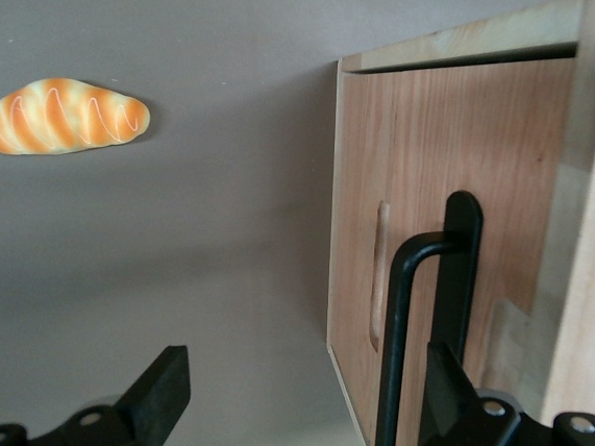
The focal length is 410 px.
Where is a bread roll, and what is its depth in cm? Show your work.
Position in the image: (68, 118)
Edge pixels: (75, 79), (75, 151)
Span in the image = 151 - 79 = 72 px
Actual span: about 6.1 cm
Depth = focal length * actual span / span in the image = 410 * 6.1 / 72 = 34.7 cm
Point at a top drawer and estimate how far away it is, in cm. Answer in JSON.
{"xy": [447, 227], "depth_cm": 20.0}
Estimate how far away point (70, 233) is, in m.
0.393
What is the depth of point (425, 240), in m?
0.187
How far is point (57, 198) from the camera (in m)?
0.383
